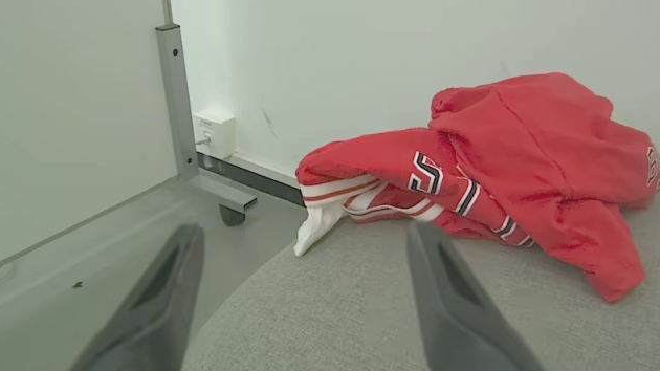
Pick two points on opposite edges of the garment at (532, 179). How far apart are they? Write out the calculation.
True size ≈ 24.5 cm
Opposite edges: (321, 147), (651, 197)
Size in pixels = √((651 − 321)² + (197 − 147)²) = 334 px
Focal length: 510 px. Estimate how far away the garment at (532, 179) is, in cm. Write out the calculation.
Depth = focal length × true size ÷ size in pixels = 510 × 24.5 ÷ 334 = 37.4 cm
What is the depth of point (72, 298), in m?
0.863
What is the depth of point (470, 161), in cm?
38.7
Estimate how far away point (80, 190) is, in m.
0.877
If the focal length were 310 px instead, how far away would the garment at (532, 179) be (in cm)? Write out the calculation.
Depth = focal length × true size ÷ size in pixels = 310 × 24.5 ÷ 334 = 22.7 cm
